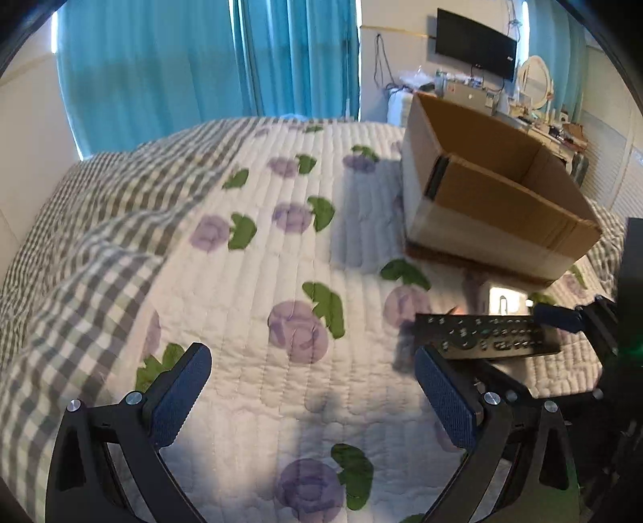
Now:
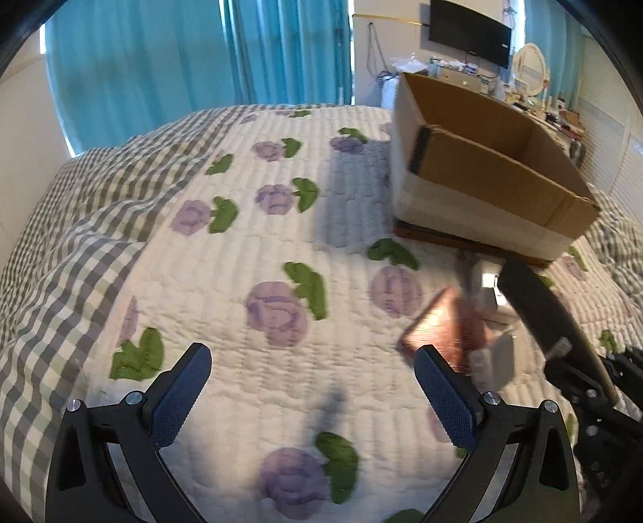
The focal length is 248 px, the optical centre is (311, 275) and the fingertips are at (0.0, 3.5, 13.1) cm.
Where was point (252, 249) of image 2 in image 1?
[272, 267]
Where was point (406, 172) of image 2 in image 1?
[421, 197]
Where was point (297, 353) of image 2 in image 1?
[317, 370]
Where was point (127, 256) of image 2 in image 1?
[147, 270]
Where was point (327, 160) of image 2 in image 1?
[341, 178]
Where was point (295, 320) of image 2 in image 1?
[315, 338]
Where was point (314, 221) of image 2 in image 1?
[330, 240]
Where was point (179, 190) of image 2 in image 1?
[196, 204]
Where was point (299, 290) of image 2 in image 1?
[318, 309]
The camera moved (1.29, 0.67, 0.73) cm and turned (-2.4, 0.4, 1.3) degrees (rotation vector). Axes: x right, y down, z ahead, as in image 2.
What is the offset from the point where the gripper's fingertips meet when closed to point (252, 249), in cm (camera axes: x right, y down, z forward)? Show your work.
Match in image 1: (272, 267)
Lens distortion: small
With the camera's turn undone = (272, 267) rotated by (2.4, -0.4, -1.3) degrees = (270, 257)
Shift in x = 270 − 252 = 18 px
Pixels from centre = 270 − 311 = -41 px
Depth = (focal length × move right − pixels from centre × move ahead) ÷ shift = (248 × 1.29 − (-41) × 0.73) ÷ 18 = (319.92 − (-29.93)) ÷ 18 = 349.85 ÷ 18 = 19.4 cm
Right of the camera = (x − centre x) × depth ÷ focal length = (252 − 311) × 19.4 ÷ 248 = -4.6 cm
Down from the camera = (y − centre y) × depth ÷ focal length = (249 − 275) × 19.4 ÷ 248 = -2.0 cm
From the fingertips = (right, down, depth) − fingertips = (-4.6, -2.0, 19.4) − (0.0, 3.5, 13.1) = (-4.6, -5.5, 6.3) cm
Would closing now pinch that exact spot? no
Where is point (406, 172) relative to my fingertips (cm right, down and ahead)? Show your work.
Match in image 1: (421, 197)
Lens distortion: too large to triangulate
Depth ≈ 16.3 cm
Right of the camera ≈ 7.0 cm
Down from the camera ≈ -7.7 cm
From the fingertips = (right, down, depth) − fingertips = (7.0, -7.7, 16.3) − (0.0, 3.5, 13.1) = (7.0, -11.2, 3.2) cm
Would closing now pinch that exact spot? no
